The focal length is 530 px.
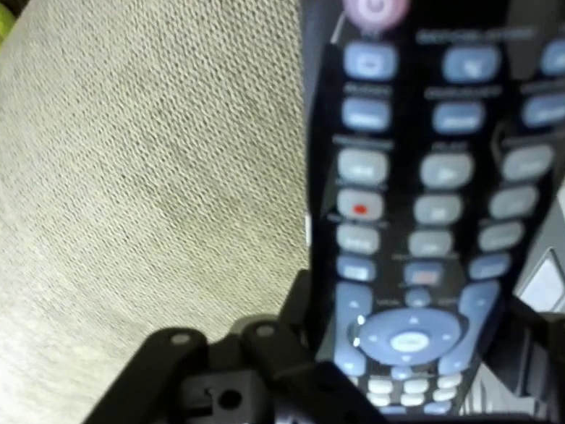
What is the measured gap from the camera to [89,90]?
0.923ft

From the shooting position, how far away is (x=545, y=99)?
0.084m

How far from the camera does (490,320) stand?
12.7 centimetres

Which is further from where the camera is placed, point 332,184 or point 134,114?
point 134,114

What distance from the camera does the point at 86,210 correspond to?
0.997 ft

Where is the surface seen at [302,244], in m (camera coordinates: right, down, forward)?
(0.011, 0.018, 0.295)

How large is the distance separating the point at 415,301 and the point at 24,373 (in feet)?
1.217

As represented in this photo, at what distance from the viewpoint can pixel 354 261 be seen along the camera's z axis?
0.111m

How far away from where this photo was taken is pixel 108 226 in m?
0.304

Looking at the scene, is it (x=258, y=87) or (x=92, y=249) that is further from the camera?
(x=92, y=249)

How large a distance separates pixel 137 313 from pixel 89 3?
0.184 metres

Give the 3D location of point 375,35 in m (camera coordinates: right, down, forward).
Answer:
(0.014, -0.026, 0.079)

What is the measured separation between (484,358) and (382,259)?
0.188 feet

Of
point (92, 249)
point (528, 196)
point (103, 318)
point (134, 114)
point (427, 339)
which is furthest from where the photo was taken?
point (103, 318)

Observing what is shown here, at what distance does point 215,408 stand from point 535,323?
0.256 feet

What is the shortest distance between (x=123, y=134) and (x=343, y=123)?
0.209 m

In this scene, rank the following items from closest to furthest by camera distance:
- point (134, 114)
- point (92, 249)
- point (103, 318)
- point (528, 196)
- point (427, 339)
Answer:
point (528, 196) < point (427, 339) < point (134, 114) < point (92, 249) < point (103, 318)

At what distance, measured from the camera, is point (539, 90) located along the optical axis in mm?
82

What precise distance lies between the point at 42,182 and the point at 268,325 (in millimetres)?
234

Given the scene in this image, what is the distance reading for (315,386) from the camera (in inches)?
3.75

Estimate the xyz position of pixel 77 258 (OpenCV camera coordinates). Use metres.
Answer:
(-0.124, 0.028, 0.323)

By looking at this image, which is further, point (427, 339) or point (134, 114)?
point (134, 114)

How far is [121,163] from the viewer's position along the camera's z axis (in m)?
0.283
